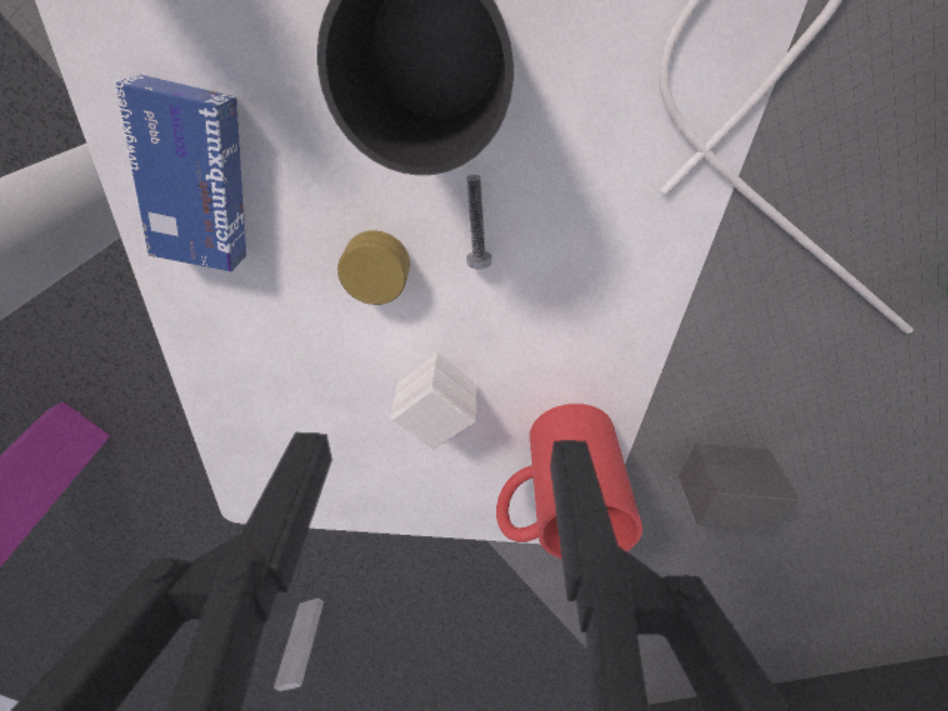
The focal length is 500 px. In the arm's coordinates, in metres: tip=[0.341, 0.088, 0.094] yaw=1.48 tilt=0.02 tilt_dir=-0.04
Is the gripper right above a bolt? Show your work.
Bolt: pixel (477, 225)
Where the gripper would land: (466, 204)
Error right in the image ≈ 0.008 m
Error up in the image ≈ -0.008 m
Image right, in the arm's axes = (cos(yaw), sin(yaw)) = (cos(1.48), sin(1.48)) = (0.091, 0.996)
Image up, in the arm's axes = (-sin(yaw), cos(yaw)) = (-0.996, 0.091)
Move = error right × image right + error up × image up = 0.008 × (0.091, 0.996) + (-0.008) × (-0.996, 0.091) = (0.009, 0.007) m
Target = tip + move = (0.341, 0.088) + (0.009, 0.007) = (0.350, 0.095) m
Length of the move = √(0.009² + 0.007²) = 0.011 m
Lined up (within 0.02 m)? 0.011 < 0.02, so yes
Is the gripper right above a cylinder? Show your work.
Cylinder: pixel (374, 267)
Where the gripper would land: (466, 204)
Error right in the image ≈ -0.052 m
Error up in the image ≈ -0.031 m
Image right, in the arm's axes = (cos(yaw), sin(yaw)) = (cos(1.48), sin(1.48)) = (0.091, 0.996)
Image up, in the arm's axes = (-sin(yaw), cos(yaw)) = (-0.996, 0.091)
Move = error right × image right + error up × image up = -0.052 × (0.091, 0.996) + (-0.031) × (-0.996, 0.091) = (0.026, -0.055) m
Target = tip + move = (0.341, 0.088) + (0.026, -0.055) = (0.367, 0.033) m
Length of the move = √(0.026² + (-0.055)²) = 0.061 m
Lined up (within 0.02 m)? 0.061 ≥ 0.02, so no
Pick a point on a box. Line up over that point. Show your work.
Box: pixel (185, 171)
Where the gripper would land: (466, 204)
Error right in the image ≈ -0.144 m
Error up in the image ≈ 0.023 m
Image right, in the arm's axes = (cos(yaw), sin(yaw)) = (cos(1.48), sin(1.48)) = (0.091, 0.996)
Image up, in the arm's axes = (-sin(yaw), cos(yaw)) = (-0.996, 0.091)
Move = error right × image right + error up × image up = -0.144 × (0.091, 0.996) + 0.023 × (-0.996, 0.091) = (-0.036, -0.141) m
Target = tip + move = (0.341, 0.088) + (-0.036, -0.141) = (0.305, -0.053) m
Length of the move = √((-0.036)² + (-0.141)²) = 0.146 m
Lined up before moving (within 0.02 m)? 0.146 ≥ 0.02, so no
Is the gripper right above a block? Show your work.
Block: pixel (434, 402)
Where the gripper would land: (466, 204)
Error right in the image ≈ -0.018 m
Error up in the image ≈ -0.117 m
Image right, in the arm's axes = (cos(yaw), sin(yaw)) = (cos(1.48), sin(1.48)) = (0.091, 0.996)
Image up, in the arm's axes = (-sin(yaw), cos(yaw)) = (-0.996, 0.091)
Move = error right × image right + error up × image up = -0.018 × (0.091, 0.996) + (-0.117) × (-0.996, 0.091) = (0.115, -0.029) m
Target = tip + move = (0.341, 0.088) + (0.115, -0.029) = (0.456, 0.059) m
Length of the move = √(0.115² + (-0.029)²) = 0.119 m
Lined up (within 0.02 m)? 0.119 ≥ 0.02, so no
